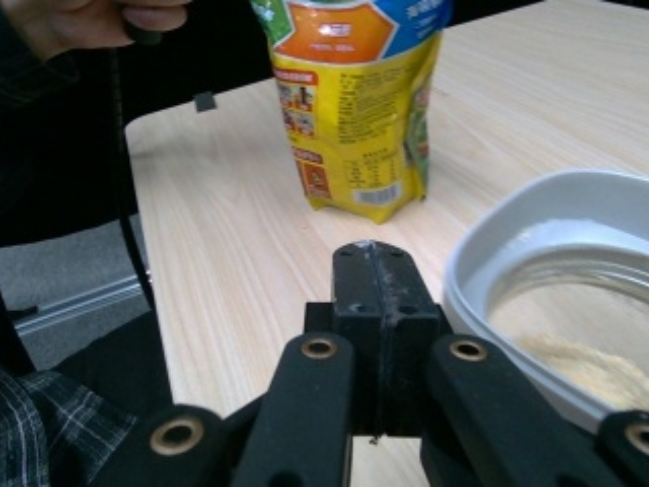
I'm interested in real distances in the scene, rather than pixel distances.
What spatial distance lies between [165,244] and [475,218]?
20.3 centimetres

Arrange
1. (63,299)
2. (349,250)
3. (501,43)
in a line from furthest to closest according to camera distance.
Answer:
(63,299) > (501,43) > (349,250)

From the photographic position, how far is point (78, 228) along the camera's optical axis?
119.4 cm

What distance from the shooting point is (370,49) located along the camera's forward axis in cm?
22.1

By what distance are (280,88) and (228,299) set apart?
4.98 inches

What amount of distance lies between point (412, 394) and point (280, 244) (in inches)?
8.21

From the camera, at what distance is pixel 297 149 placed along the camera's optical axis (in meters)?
0.274

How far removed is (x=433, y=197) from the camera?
0.296m

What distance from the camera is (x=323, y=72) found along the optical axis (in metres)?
0.233

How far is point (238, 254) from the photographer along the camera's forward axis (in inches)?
10.97

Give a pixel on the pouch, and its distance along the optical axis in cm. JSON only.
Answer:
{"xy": [355, 100], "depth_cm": 23.6}

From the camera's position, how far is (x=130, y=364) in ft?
1.029

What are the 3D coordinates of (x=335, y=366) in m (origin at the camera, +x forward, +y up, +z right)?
(0.067, -0.019, 0.002)

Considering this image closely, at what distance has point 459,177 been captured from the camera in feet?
1.014

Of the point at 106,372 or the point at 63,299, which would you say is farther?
the point at 63,299

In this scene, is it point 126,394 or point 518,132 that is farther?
point 518,132

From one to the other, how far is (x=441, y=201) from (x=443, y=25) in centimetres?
10.9

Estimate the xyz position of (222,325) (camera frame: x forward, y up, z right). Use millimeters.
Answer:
(237, -44, -55)

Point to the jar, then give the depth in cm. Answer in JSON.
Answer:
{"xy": [605, 295], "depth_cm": 21.9}
